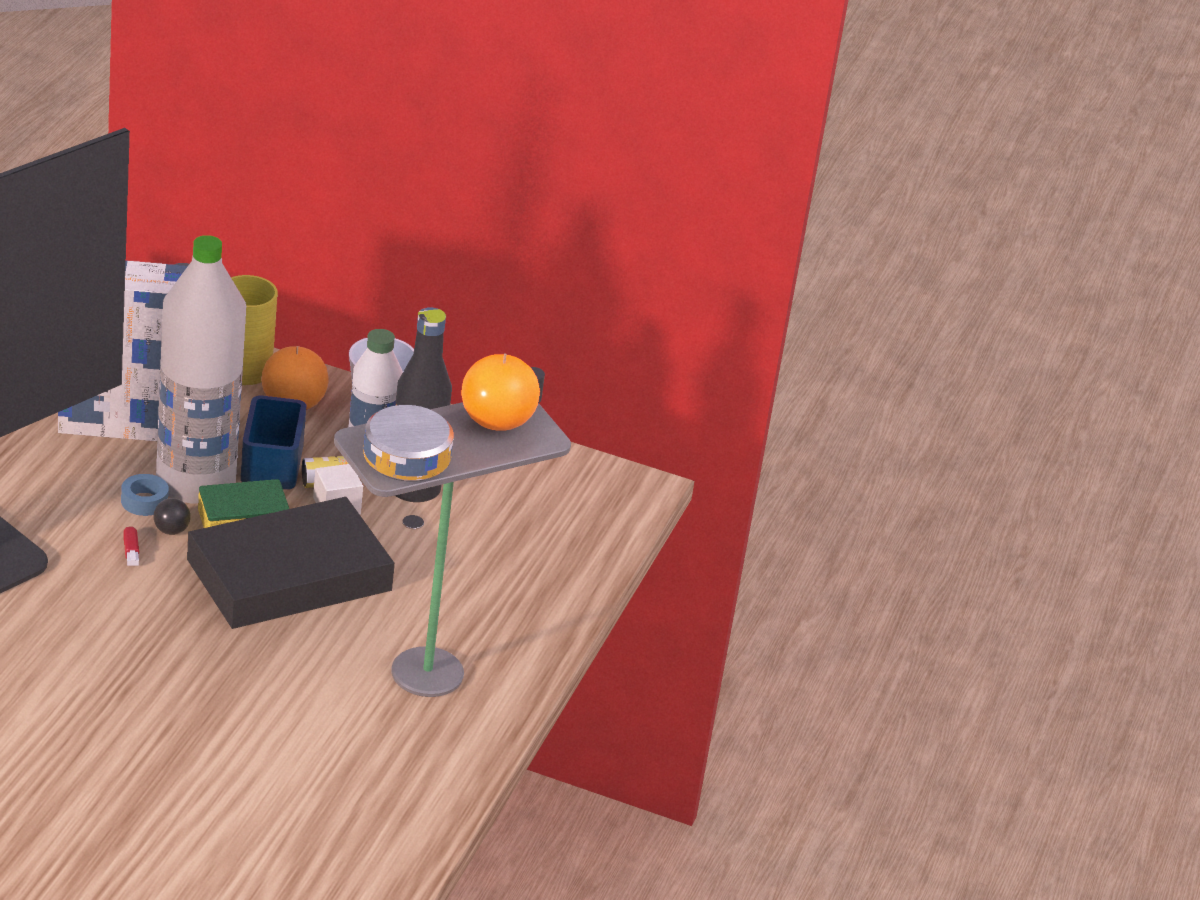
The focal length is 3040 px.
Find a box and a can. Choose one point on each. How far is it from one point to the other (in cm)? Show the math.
Box: pixel (289, 562), depth ≈ 320.6 cm
Can: pixel (408, 443), depth ≈ 289.7 cm
Offset across the image ≈ 19.1 cm
Depth offset = 320.6 − 289.7 = 30.9 cm
Distance = √(offset across the image² + depth offset²) = √(19.1² + 30.9²) = 36.3 cm
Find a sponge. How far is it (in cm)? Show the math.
Pixel: (239, 501)
Edges: (198, 507), (282, 489)
Size in the image = √((282 − 198)² + (507 − 489)²) = 86 px
Actual size ≈ 9.6 cm
Distance from the camera = focal length × actual size / size in the image = 3040 × 9.6 / 86 = 339.3 cm
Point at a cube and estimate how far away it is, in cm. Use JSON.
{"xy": [338, 485], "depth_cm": 332.0}
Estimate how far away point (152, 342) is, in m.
3.336
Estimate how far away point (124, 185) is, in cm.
312.3
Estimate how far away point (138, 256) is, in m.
3.970
